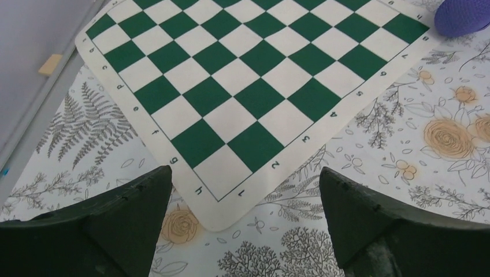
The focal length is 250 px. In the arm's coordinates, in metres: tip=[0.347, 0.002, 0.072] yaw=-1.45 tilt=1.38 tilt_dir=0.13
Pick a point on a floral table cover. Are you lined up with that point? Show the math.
Floral table cover: pixel (411, 148)
Where the gripper would land if it went straight down: (247, 199)
Error right in the image ~ 0.141 m
Error up in the image ~ 0.040 m
Image right, in the arm's axes = (cos(yaw), sin(yaw)) = (cos(-1.45), sin(-1.45)) = (0.121, -0.993)
Image up, in the arm's axes = (-sin(yaw), cos(yaw)) = (0.993, 0.121)
Move = error right * image right + error up * image up = 0.141 * (0.121, -0.993) + 0.040 * (0.993, 0.121) = (0.057, -0.135) m
New position = tip + move = (0.347, 0.002) + (0.057, -0.135) = (0.404, -0.133) m
Distance to move = sqrt(0.057**2 + (-0.135)**2) = 0.147 m
Lined up (within 0.02 m)? 0.147 >= 0.02, so no
